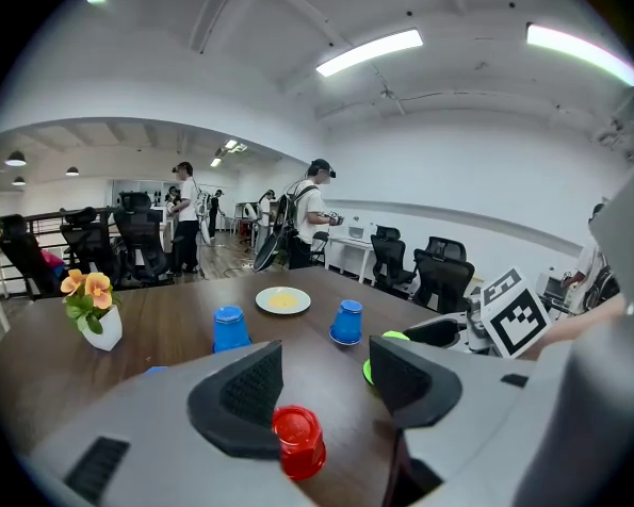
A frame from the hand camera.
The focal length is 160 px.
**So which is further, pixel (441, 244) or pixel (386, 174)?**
pixel (386, 174)

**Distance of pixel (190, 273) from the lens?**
208 cm

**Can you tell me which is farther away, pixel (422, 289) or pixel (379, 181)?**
pixel (379, 181)

